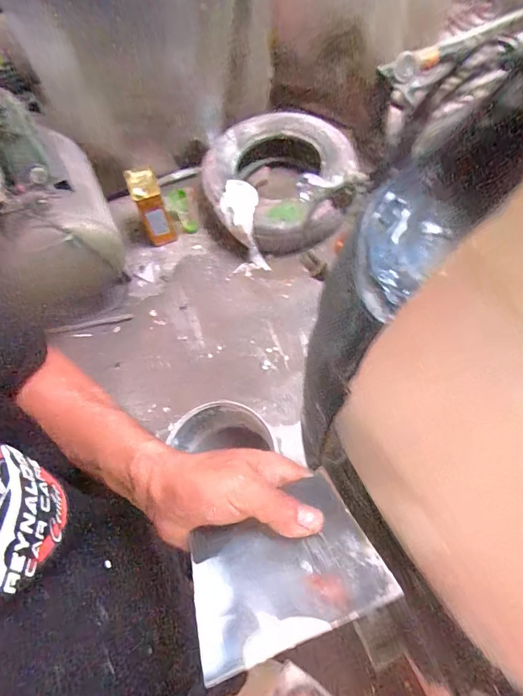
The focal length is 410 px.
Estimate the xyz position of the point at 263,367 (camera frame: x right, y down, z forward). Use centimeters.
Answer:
(0.6, 7.4, 148.3)

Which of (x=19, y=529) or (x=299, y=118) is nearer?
(x=19, y=529)

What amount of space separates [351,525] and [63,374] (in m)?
0.260

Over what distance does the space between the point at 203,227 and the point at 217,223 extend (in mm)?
74

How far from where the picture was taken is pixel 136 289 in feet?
5.343

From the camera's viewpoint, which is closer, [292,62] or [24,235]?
[24,235]

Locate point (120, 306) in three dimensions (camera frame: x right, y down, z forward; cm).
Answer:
(-54.1, -15.6, 160.7)

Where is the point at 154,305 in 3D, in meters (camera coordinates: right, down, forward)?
(-0.422, -0.165, 1.650)

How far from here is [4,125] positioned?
3.563ft

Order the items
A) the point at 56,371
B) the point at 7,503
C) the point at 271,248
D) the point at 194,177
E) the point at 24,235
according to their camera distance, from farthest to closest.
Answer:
the point at 194,177
the point at 271,248
the point at 24,235
the point at 56,371
the point at 7,503

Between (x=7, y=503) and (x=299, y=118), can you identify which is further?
(x=299, y=118)

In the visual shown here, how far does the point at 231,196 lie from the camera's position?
5.128 ft

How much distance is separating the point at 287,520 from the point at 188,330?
136.6 centimetres

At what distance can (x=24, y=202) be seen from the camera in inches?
46.24

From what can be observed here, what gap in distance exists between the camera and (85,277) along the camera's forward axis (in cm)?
147.9

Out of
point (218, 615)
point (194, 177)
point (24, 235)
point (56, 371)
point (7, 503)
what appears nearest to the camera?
point (7, 503)

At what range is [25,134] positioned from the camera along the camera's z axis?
1.118m

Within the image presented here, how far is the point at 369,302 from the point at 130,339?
1.402m

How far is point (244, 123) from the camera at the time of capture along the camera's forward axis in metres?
1.770

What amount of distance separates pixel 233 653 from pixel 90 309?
1520mm

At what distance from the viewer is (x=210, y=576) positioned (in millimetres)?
258

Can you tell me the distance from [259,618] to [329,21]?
7.570 feet

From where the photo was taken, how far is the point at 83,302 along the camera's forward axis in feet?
5.138
